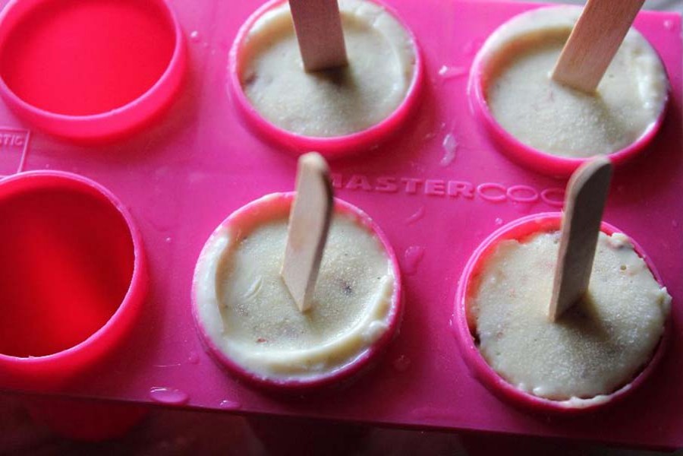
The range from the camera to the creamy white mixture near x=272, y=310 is 309 millimeters.
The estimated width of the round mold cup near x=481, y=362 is 49 millimeters.
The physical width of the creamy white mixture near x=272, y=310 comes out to 48 millimeters.
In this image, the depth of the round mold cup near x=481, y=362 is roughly 299 millimeters.
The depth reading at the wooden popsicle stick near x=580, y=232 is 281 millimeters.
